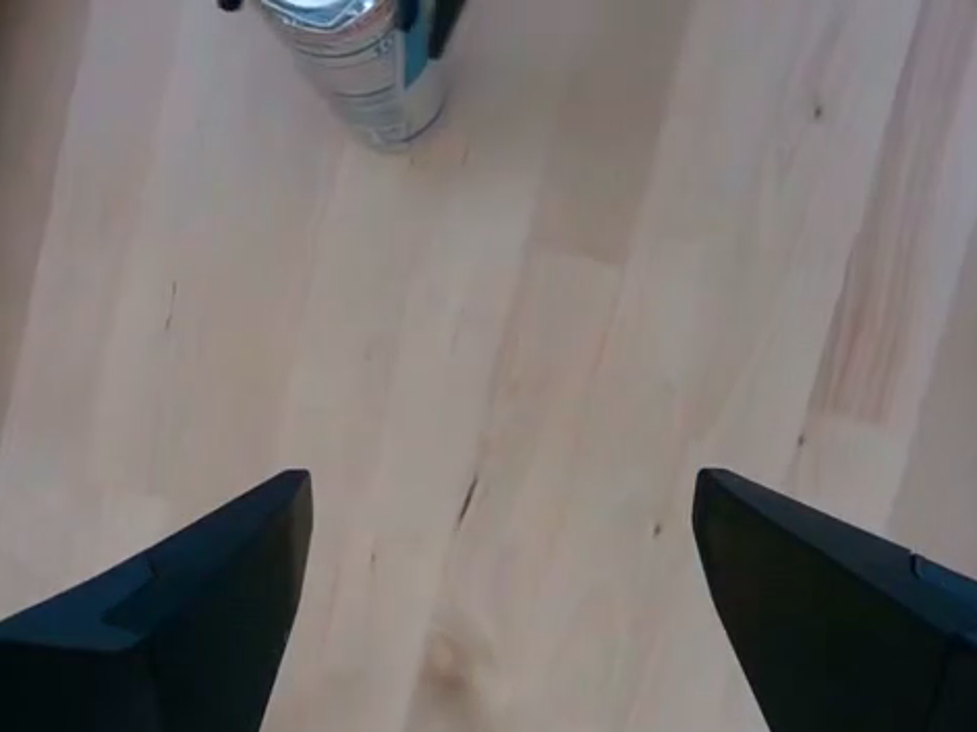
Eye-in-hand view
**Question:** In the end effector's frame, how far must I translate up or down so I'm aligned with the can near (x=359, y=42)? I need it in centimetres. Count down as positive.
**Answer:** -8.1

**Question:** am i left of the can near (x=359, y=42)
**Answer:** nope

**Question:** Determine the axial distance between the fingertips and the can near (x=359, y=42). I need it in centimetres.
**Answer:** 11.7

